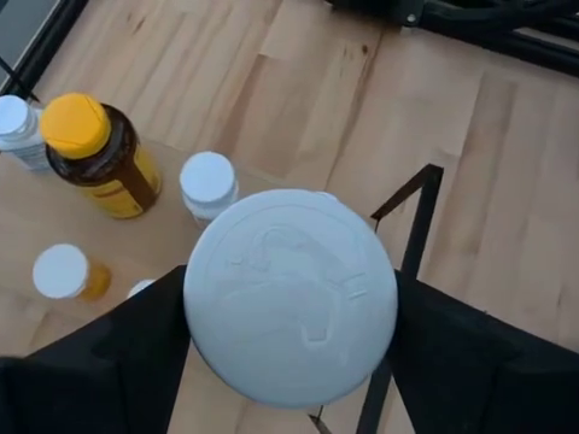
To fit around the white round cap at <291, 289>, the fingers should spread 4.8cm.
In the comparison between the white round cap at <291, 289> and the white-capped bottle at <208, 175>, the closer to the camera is the white round cap.
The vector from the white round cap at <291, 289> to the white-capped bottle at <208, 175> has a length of 23.2cm.
